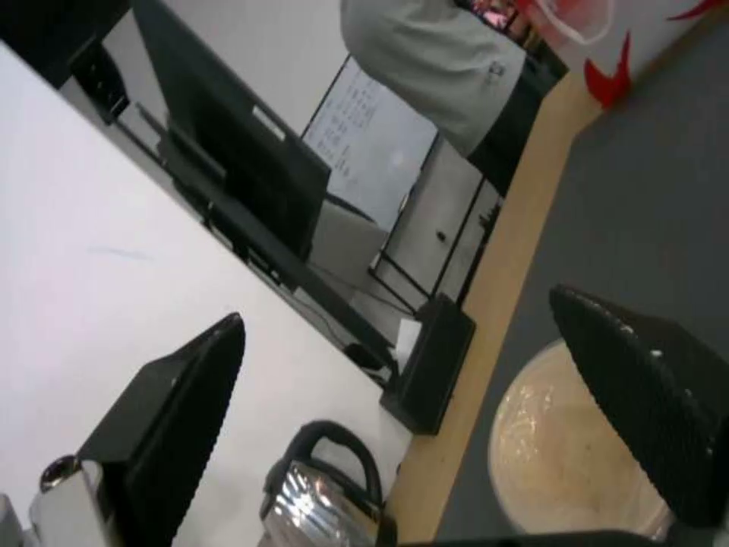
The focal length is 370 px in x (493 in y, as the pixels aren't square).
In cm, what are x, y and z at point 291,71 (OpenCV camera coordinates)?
(-61.9, -133.9, 315.1)

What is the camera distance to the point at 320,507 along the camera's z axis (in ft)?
2.02

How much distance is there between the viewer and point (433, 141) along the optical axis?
3168mm

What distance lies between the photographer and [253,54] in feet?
10.19

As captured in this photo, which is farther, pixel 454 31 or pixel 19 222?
pixel 454 31

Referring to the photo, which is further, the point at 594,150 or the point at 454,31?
the point at 454,31

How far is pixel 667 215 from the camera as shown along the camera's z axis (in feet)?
1.43

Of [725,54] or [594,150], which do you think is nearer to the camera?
[725,54]

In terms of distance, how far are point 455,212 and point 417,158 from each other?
63.3 centimetres

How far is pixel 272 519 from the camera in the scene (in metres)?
0.61

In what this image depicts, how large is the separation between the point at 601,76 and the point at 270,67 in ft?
9.64

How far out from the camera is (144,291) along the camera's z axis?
0.73 meters

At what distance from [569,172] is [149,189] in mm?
857

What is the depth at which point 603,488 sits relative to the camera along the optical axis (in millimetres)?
309

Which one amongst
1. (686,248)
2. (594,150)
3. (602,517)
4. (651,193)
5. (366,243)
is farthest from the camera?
(366,243)

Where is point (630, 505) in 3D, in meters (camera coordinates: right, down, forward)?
(0.191, 0.122, 0.260)

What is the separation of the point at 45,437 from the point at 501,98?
1382 mm

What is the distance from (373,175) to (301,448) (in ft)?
8.05

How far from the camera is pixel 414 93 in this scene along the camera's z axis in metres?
1.36

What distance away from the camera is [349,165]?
9.557ft

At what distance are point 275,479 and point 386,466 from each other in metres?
0.26

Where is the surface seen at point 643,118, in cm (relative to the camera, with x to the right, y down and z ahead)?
(44.4, -19.1, 57.7)

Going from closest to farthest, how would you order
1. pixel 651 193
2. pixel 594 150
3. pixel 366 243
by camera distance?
pixel 651 193, pixel 594 150, pixel 366 243
